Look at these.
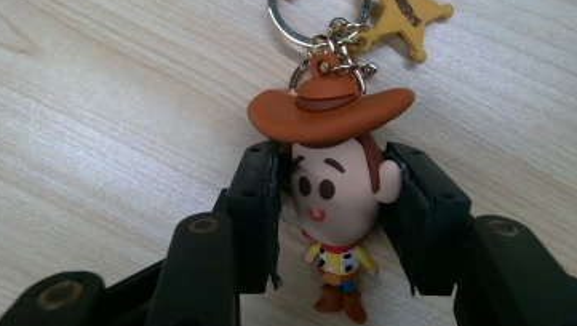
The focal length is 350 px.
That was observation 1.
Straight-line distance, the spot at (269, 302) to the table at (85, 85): 9 cm.
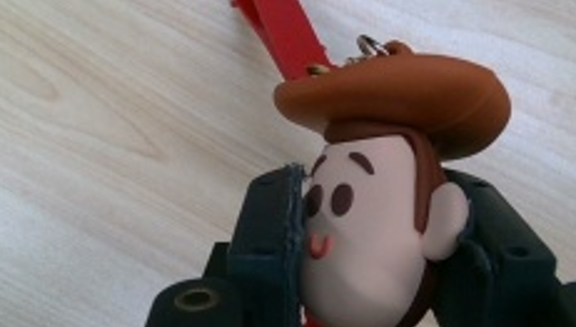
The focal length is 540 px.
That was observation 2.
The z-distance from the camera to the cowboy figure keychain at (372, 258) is 9 cm.
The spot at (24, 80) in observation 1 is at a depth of 11 cm.
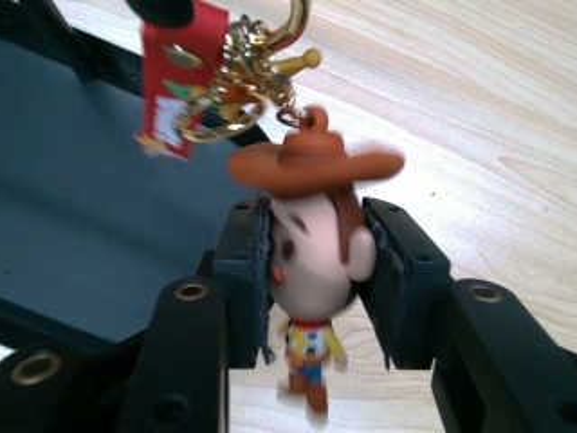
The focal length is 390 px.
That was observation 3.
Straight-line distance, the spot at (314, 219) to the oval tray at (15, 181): 20 cm.
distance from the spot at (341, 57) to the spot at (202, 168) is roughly 11 cm
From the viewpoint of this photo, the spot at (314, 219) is 9 cm away.
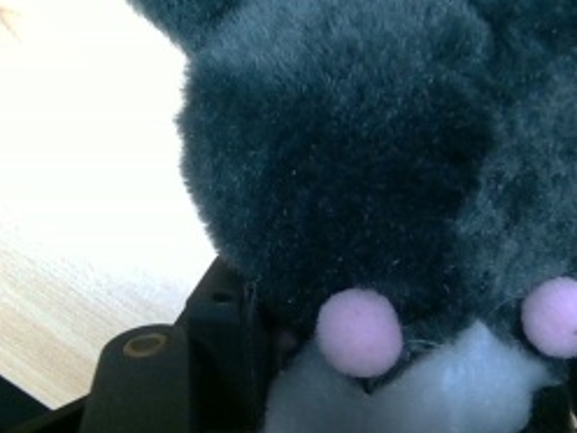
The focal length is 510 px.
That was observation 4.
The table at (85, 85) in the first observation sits 11 cm from the camera.
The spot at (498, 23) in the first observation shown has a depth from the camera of 10 cm.
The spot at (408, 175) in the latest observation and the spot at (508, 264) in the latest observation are 2 cm apart.
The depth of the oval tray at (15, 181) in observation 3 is 21 cm.
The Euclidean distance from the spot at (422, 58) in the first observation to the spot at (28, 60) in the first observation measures 12 cm.
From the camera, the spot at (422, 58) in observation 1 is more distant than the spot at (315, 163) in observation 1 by 2 cm.
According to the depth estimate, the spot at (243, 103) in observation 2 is 23 cm from the camera.
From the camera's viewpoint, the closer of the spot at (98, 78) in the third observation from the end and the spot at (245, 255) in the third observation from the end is the spot at (245, 255) in the third observation from the end.
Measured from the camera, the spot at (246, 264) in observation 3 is 8 cm away.
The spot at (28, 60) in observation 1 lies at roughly 11 cm from the camera.
